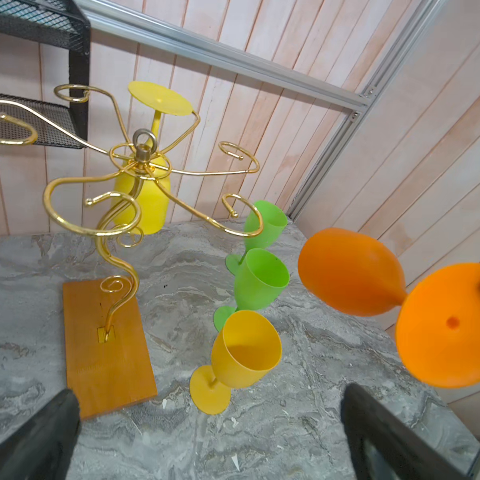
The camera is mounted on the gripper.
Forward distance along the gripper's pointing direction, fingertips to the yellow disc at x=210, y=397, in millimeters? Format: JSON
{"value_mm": 224}
